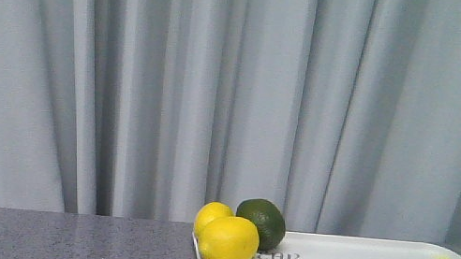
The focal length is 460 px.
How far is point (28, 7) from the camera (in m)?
0.65
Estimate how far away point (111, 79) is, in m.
0.71
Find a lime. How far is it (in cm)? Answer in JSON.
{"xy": [260, 212], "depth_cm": 61.7}
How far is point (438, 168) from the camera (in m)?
0.73
